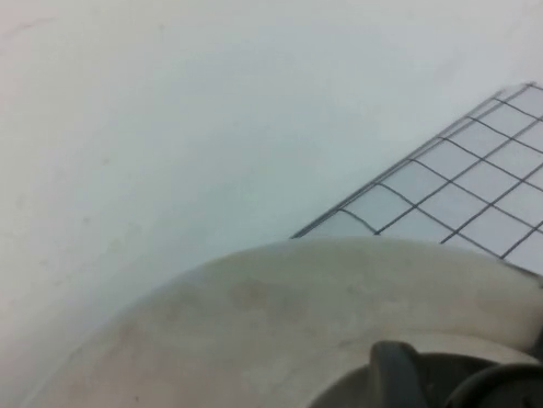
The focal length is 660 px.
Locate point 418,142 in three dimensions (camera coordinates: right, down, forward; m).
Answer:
(0.132, -0.056, 0.603)

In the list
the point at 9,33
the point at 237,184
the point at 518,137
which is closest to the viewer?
the point at 9,33

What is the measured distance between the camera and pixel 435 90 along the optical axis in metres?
0.580

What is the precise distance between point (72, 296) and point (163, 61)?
0.144 m

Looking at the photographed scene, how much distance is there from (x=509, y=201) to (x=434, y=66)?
0.438 ft

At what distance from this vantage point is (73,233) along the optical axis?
0.353 meters

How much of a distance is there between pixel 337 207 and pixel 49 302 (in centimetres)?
26.7

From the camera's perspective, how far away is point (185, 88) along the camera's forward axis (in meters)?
0.361

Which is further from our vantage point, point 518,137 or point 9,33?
point 518,137

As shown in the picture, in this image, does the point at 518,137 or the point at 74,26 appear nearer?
the point at 74,26

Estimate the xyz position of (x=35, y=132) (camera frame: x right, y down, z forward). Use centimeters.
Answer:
(-10.8, -3.3, 30.3)

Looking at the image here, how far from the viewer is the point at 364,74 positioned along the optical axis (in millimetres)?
487

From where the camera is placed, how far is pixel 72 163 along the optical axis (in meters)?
0.328

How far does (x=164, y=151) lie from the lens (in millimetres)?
374

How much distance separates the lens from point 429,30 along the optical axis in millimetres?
524

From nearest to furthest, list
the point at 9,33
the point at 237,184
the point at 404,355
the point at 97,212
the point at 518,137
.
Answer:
1. the point at 404,355
2. the point at 9,33
3. the point at 97,212
4. the point at 237,184
5. the point at 518,137

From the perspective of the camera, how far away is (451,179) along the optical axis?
60.0 centimetres

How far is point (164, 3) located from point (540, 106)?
50.7cm

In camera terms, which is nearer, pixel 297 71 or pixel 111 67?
pixel 111 67

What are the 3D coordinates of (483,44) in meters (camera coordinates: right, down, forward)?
(0.188, -0.141, 0.602)

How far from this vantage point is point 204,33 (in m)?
0.349

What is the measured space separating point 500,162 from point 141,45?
16.12 inches

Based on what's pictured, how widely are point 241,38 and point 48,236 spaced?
0.150 meters
